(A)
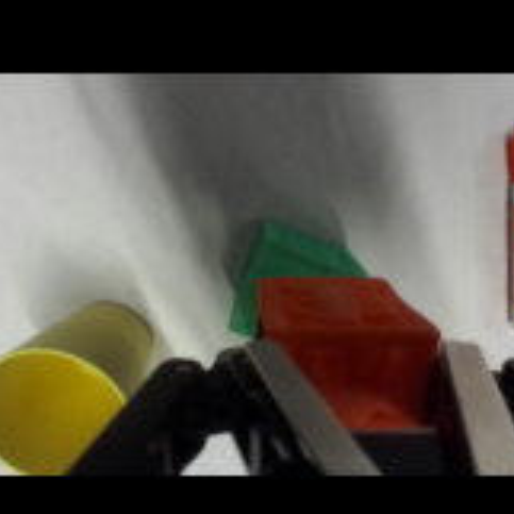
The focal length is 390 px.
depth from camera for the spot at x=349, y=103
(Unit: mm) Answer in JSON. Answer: {"estimate_mm": 225}
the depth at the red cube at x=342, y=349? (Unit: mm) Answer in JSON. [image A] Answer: {"estimate_mm": 115}
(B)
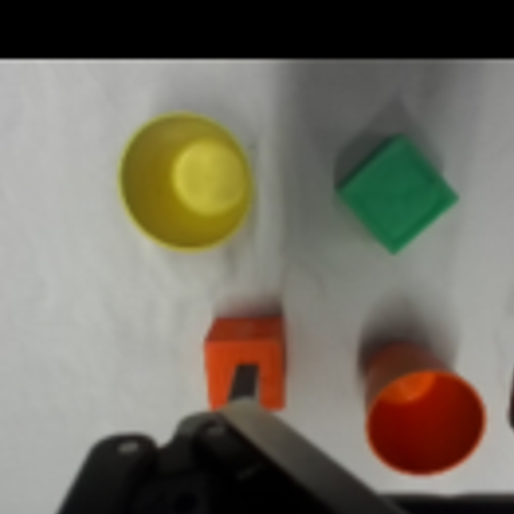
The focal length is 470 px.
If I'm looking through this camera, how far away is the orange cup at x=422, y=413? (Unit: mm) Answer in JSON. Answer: {"estimate_mm": 365}
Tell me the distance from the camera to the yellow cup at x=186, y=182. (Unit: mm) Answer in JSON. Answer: {"estimate_mm": 367}
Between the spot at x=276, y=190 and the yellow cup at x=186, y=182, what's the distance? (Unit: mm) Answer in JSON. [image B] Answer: {"estimate_mm": 67}
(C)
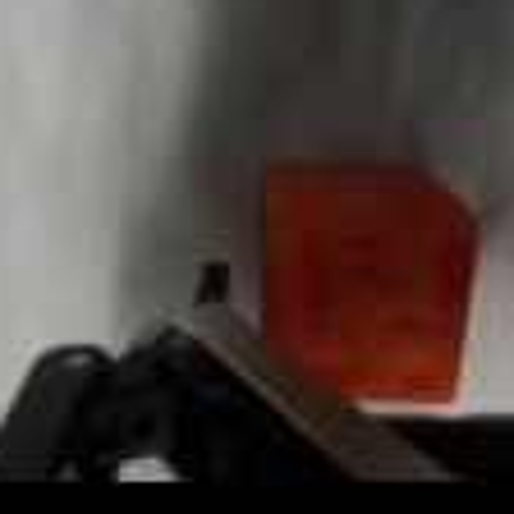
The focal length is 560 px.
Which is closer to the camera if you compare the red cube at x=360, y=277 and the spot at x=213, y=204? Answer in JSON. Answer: {"estimate": "red cube at x=360, y=277"}
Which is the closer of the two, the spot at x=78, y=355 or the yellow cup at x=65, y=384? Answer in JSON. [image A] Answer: {"estimate": "spot at x=78, y=355"}
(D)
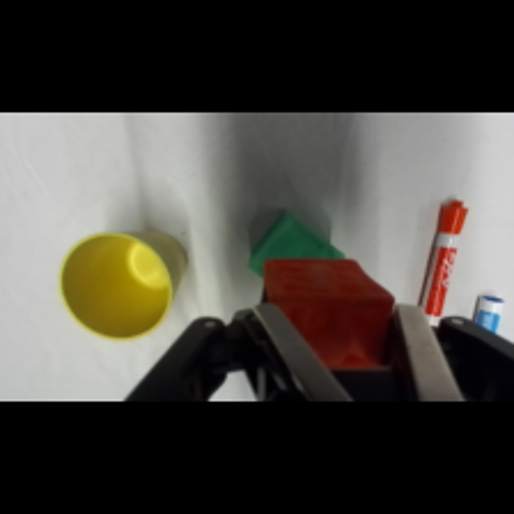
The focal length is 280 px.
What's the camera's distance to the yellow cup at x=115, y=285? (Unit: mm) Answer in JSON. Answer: {"estimate_mm": 249}
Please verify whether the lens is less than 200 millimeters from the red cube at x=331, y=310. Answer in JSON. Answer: {"estimate": true}
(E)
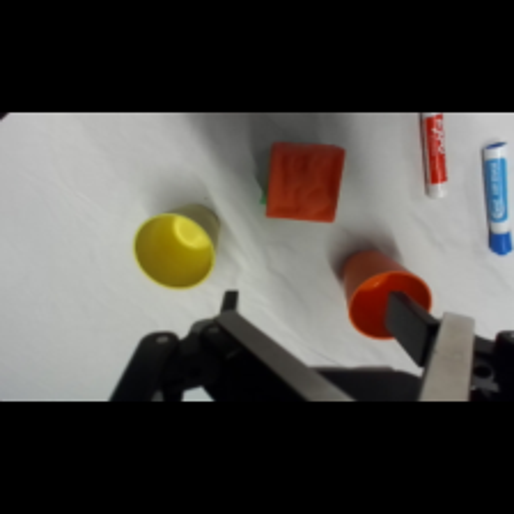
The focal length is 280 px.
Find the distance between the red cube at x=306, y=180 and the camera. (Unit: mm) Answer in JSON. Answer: {"estimate_mm": 214}
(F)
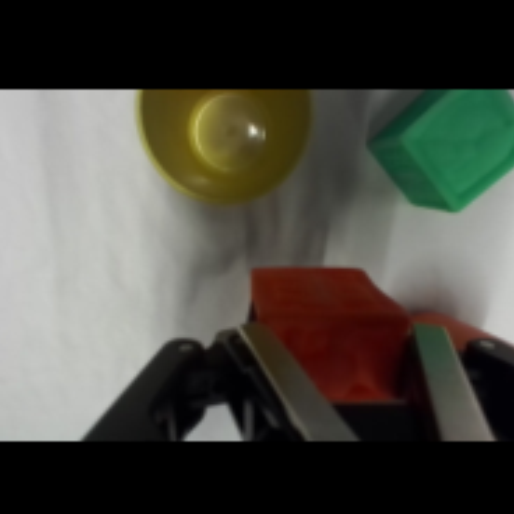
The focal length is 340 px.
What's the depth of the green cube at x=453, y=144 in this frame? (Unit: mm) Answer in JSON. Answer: {"estimate_mm": 189}
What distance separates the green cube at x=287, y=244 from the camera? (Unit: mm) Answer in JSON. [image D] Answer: {"estimate_mm": 218}
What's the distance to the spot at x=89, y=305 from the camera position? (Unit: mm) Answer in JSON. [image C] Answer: {"estimate_mm": 208}
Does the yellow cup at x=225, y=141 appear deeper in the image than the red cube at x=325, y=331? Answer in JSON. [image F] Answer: {"estimate": true}
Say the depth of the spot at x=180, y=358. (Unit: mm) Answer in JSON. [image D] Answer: {"estimate_mm": 90}
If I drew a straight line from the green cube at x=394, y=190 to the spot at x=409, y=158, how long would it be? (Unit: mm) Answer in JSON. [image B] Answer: {"estimate_mm": 21}
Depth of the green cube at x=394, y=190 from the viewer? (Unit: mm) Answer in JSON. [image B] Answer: {"estimate_mm": 309}
